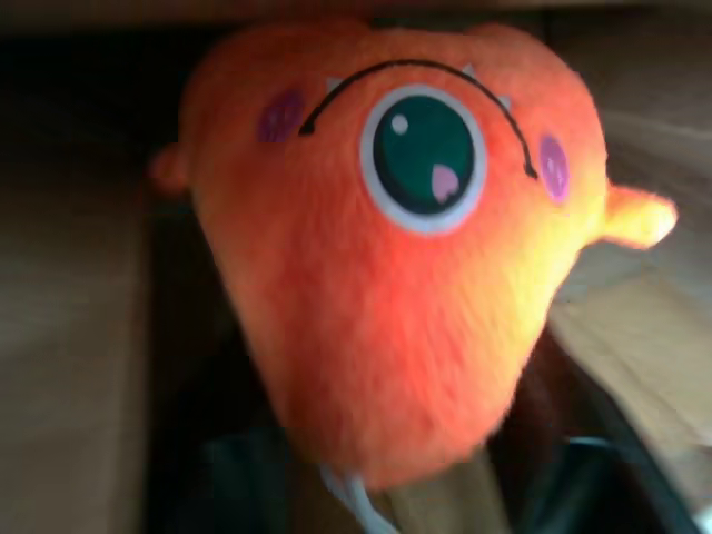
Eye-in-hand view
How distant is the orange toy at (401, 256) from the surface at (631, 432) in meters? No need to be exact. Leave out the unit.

0.04

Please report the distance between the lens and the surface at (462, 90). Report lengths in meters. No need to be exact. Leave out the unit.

0.07

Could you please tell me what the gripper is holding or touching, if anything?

The gripper can't be made out clearly, but it may be holding or touching the orange plush toy near the bottom of the view.

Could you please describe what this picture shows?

An orange one-eyed plush toy appears upside down in front of a blurry background of brown, cardboard-like surfaces and dark shapes.

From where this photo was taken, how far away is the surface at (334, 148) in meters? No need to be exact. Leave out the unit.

0.07

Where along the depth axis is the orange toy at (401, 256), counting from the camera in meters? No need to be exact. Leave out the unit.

0.06

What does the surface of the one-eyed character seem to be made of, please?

Soft, fuzzy plush fabric.

